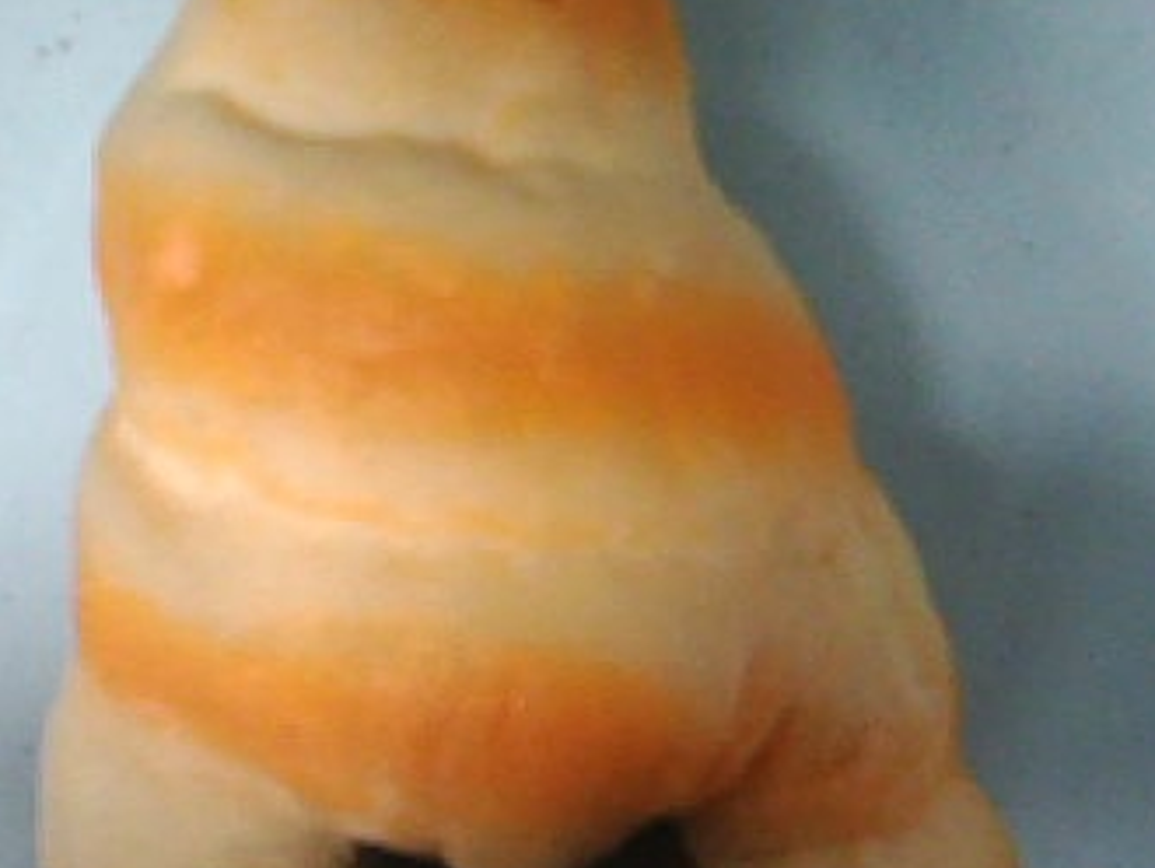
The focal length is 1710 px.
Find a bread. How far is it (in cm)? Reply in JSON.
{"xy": [495, 554], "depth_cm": 10.5}
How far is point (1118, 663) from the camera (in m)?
0.163
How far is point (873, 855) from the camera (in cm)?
12.3
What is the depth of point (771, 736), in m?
0.117
